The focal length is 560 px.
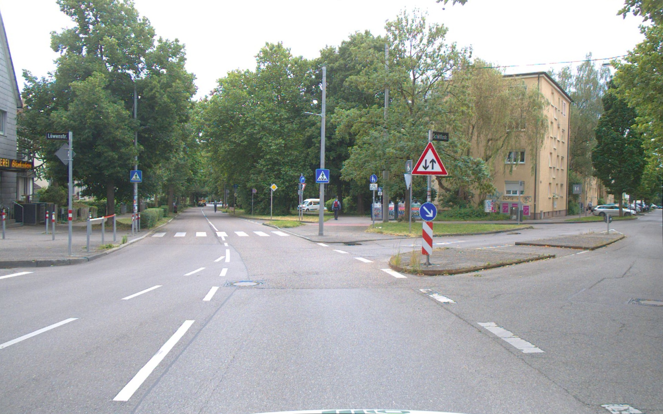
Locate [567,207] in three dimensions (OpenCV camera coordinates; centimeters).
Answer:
(2735, 43, 6619)

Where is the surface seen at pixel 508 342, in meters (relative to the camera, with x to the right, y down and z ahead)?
(1.94, 1.50, 6.31)

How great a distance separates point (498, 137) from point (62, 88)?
102ft

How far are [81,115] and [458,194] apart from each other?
1343 inches

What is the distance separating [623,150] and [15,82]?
2135 inches

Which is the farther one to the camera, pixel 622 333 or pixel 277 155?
pixel 277 155

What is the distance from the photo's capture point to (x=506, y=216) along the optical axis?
48837 mm

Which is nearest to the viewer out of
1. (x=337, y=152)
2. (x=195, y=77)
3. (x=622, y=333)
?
(x=622, y=333)

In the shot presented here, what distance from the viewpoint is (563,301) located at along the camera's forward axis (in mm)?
8951

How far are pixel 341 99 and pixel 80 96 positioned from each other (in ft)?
115

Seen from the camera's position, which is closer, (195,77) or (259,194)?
(195,77)

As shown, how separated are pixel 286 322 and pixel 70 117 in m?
23.4

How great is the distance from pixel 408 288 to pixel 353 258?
17.5 feet

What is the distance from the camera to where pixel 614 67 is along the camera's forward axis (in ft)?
63.4

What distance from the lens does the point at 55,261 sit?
1355 centimetres

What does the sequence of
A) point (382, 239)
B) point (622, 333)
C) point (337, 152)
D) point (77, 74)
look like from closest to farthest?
1. point (622, 333)
2. point (382, 239)
3. point (77, 74)
4. point (337, 152)

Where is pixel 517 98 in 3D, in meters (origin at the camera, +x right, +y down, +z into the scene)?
(14.84, -8.27, 45.98)

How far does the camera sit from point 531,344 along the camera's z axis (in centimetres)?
620

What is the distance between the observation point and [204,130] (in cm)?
6097

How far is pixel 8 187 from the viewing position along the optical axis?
30.4 meters

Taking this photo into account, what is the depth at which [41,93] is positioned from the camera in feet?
95.8

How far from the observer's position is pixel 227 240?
77.2 feet

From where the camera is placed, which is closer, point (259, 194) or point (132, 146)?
point (132, 146)
